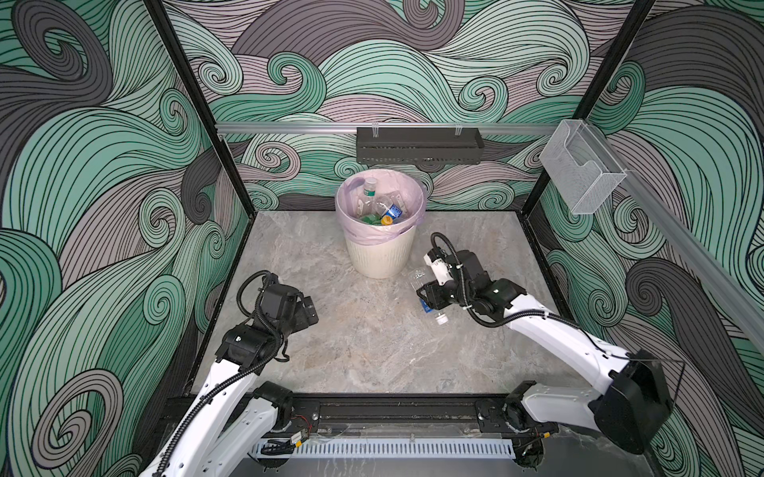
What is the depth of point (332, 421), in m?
0.76
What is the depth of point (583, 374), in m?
0.45
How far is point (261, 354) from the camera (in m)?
0.49
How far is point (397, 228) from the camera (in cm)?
80.3
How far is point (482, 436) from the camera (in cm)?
72.1
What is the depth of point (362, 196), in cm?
98.4
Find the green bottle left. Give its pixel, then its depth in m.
(372, 219), 0.921 m
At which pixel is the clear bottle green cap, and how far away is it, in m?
(368, 207), 0.971 m
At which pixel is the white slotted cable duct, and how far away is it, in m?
(488, 448), 0.710 m
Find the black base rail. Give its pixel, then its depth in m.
(312, 416), 0.743 m
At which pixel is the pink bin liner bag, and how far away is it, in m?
(351, 187), 0.941 m
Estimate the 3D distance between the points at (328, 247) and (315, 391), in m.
0.51
